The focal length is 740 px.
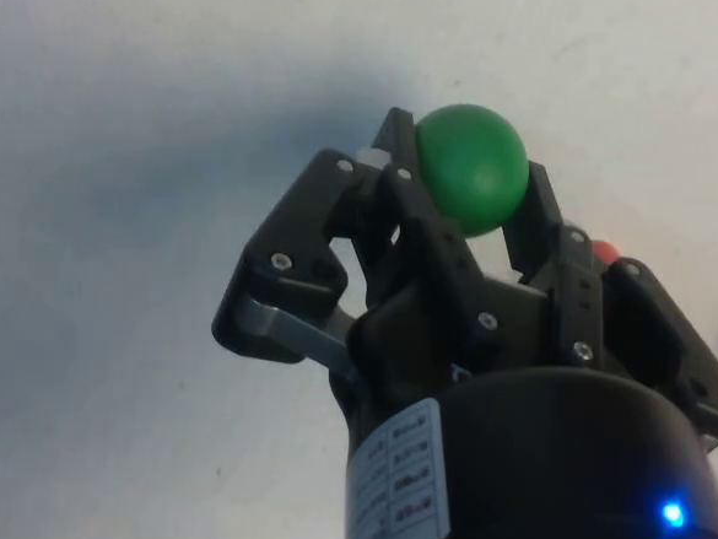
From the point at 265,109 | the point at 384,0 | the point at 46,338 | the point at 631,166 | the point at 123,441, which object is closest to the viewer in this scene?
the point at 384,0

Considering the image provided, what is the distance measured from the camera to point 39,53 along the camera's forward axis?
0.276m

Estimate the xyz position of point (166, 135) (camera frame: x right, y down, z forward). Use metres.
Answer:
(-0.077, -0.053, 0.300)

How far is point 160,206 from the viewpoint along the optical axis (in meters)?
0.319

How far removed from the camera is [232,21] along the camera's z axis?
10.83 inches

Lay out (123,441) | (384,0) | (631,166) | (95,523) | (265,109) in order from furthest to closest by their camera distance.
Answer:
1. (95,523)
2. (123,441)
3. (631,166)
4. (265,109)
5. (384,0)

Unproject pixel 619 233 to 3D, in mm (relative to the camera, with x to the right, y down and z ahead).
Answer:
(123, -17, 352)

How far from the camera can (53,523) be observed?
0.437 metres

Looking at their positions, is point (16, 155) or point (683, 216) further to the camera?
point (683, 216)

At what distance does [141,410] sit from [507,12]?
262 mm

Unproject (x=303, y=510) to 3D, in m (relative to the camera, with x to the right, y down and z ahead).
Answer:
(-0.033, 0.146, 0.453)

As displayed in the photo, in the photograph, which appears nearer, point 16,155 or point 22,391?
point 16,155

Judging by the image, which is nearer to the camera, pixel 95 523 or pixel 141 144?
pixel 141 144

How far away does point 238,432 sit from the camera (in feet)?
1.336

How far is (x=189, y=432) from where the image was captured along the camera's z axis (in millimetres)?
403

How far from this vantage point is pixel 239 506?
44.5cm

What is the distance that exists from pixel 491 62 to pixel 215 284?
0.157 m

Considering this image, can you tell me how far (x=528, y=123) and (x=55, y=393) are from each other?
0.262 metres

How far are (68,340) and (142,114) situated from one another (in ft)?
0.412

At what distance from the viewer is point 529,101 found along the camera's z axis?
1.002 ft

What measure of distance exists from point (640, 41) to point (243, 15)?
15.3cm

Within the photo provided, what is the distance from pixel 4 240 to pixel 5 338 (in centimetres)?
5.7

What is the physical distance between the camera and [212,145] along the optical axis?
11.98 inches
